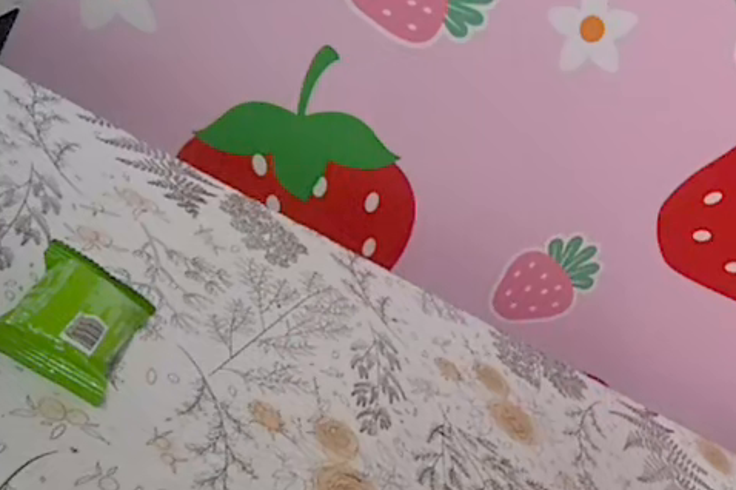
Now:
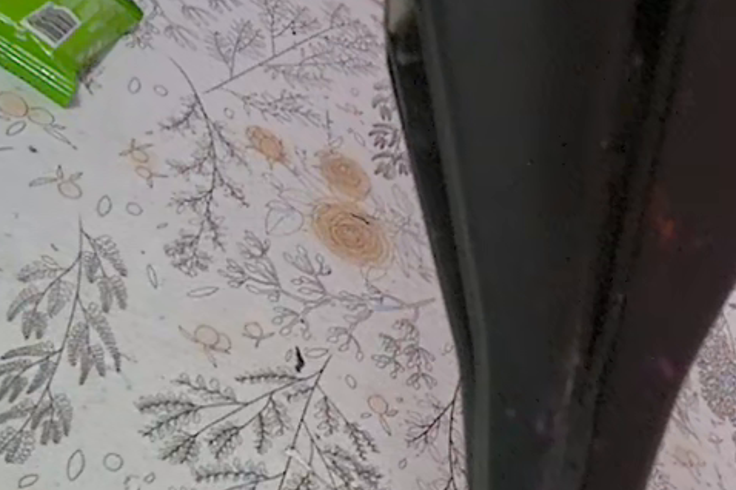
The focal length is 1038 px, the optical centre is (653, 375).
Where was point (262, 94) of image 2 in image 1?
[258, 369]
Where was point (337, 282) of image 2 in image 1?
out of view
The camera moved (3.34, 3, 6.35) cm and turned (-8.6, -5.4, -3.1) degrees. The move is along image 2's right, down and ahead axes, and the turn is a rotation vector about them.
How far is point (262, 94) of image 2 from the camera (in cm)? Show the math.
Match in image 1: (258, 369)
Lens distortion: small, but non-square pixels can throw off triangulation
Depth ≈ 50.3 cm
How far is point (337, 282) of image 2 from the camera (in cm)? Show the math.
Match in image 1: out of view, so can't triangulate
Depth ≈ 45.4 cm
